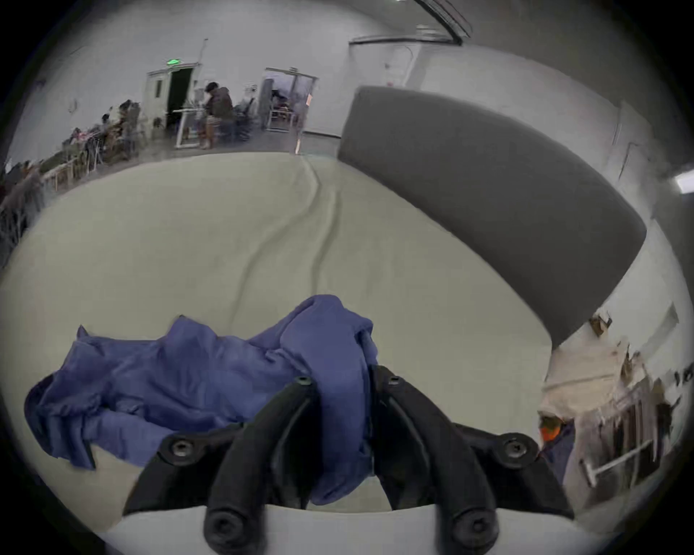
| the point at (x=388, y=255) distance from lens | 40.7cm |
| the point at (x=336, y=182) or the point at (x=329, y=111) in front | The point at (x=336, y=182) |
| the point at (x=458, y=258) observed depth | 51.0cm |
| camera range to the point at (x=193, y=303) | 21.5cm |
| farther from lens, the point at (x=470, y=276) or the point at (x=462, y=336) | The point at (x=470, y=276) |
